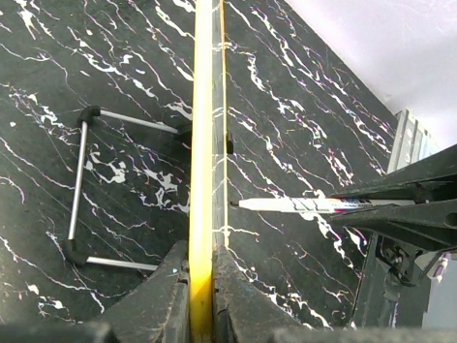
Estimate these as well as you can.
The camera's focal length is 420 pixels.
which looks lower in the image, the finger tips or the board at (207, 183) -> The finger tips.
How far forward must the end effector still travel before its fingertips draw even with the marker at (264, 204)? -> Around 9.9 cm.
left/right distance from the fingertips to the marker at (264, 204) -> 4.1 cm to the right.
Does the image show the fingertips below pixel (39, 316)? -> No.
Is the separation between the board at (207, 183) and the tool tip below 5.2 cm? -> Yes.
